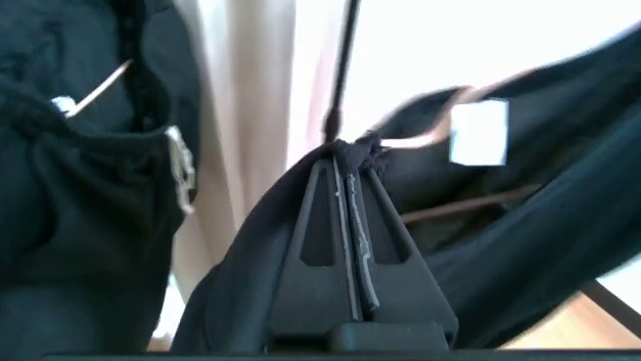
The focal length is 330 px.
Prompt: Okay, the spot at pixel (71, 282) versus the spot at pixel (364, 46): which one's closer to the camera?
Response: spot at pixel (71, 282)

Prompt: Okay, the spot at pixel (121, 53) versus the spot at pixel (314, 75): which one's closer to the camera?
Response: spot at pixel (121, 53)

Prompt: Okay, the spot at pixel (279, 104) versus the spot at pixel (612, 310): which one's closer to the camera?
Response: spot at pixel (279, 104)

